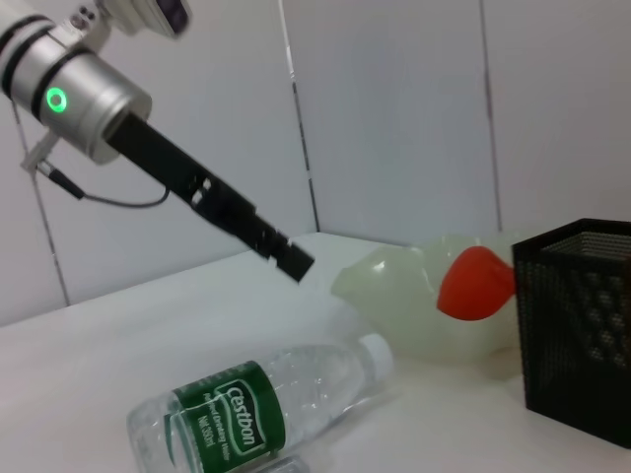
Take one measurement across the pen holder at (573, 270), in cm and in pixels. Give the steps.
Real size: about 12.6 cm
Edges: (572, 224), (572, 426)
Size in pixels = 426 - 224 = 202 px
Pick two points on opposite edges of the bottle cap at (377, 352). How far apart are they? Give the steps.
Real size: about 3.1 cm
Edges: (370, 334), (386, 375)
Size in pixels = sqrt((386 - 370)^2 + (375 - 334)^2) = 44 px
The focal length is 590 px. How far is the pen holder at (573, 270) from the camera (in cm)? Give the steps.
Distance = focal length * real size / size in pixels = 590 * 12.6 / 202 = 36.8 cm
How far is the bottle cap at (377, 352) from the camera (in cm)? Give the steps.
Distance = focal length * real size / size in pixels = 590 * 3.1 / 44 = 41.6 cm
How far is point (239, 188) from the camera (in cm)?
95.6
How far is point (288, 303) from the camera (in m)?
0.689
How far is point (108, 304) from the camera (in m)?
0.813
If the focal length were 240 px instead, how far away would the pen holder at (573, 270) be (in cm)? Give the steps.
Distance = focal length * real size / size in pixels = 240 * 12.6 / 202 = 15.0 cm
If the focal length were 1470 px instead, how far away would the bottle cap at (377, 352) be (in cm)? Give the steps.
Distance = focal length * real size / size in pixels = 1470 * 3.1 / 44 = 103.6 cm
